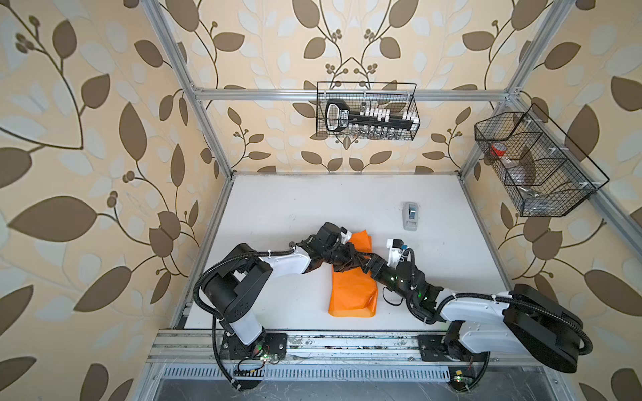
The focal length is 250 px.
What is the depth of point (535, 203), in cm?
64.9
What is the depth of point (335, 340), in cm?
77.4
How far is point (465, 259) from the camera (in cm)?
94.2
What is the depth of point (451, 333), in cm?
66.2
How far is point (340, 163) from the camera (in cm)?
122.0
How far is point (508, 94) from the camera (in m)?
0.91
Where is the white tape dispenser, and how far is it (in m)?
(410, 209), 1.026 m
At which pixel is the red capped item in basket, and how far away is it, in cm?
(499, 148), 88.8 cm
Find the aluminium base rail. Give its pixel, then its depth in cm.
(162, 347), 76.7 cm
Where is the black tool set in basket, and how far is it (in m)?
(338, 115), 0.849 m
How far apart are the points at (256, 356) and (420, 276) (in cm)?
53.3
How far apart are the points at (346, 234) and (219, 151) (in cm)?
72.8
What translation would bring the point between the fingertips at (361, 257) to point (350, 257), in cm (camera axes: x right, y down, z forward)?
-4.0, -1.5, -6.4
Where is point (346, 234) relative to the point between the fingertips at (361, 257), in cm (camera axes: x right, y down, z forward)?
-4.7, -7.1, 3.4
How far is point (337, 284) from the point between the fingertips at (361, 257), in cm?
12.0
